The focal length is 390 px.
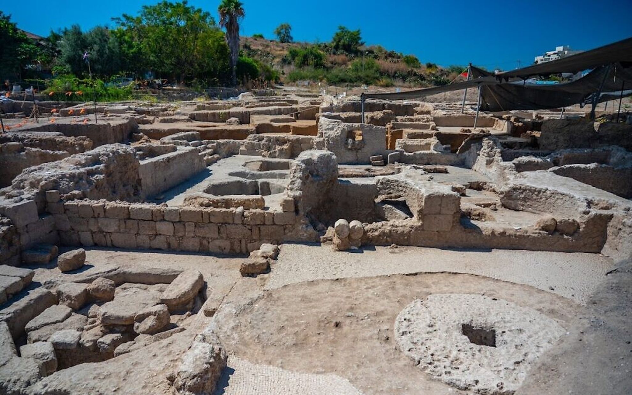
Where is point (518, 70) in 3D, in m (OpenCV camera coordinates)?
(7.07, -4.42, 13.72)

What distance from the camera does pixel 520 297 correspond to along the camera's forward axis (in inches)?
215

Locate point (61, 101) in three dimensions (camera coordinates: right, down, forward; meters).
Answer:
(-16.49, -6.22, 25.41)

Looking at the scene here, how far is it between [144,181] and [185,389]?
747 centimetres

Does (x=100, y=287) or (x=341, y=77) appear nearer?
(x=100, y=287)

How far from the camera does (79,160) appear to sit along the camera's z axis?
28.4ft

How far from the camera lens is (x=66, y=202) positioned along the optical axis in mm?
7609

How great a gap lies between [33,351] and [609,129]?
1551 centimetres

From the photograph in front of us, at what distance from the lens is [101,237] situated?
7711mm

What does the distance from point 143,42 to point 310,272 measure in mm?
38401

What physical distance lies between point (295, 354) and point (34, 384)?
262 centimetres

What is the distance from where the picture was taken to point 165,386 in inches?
145

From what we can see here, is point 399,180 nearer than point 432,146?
Yes

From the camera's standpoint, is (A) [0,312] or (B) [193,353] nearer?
(B) [193,353]

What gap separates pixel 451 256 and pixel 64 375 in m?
5.74

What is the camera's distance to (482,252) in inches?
275

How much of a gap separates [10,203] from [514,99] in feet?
61.1

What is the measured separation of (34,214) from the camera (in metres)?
7.23

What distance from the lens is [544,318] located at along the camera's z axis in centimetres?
485

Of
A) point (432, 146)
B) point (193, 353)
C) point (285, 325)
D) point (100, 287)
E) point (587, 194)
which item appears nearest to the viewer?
point (193, 353)

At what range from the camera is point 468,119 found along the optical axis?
19156 mm

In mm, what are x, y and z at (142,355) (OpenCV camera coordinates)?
(-1891, 1730, 4289)

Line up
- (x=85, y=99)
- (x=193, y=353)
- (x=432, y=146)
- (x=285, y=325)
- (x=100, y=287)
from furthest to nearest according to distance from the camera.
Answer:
1. (x=85, y=99)
2. (x=432, y=146)
3. (x=100, y=287)
4. (x=285, y=325)
5. (x=193, y=353)
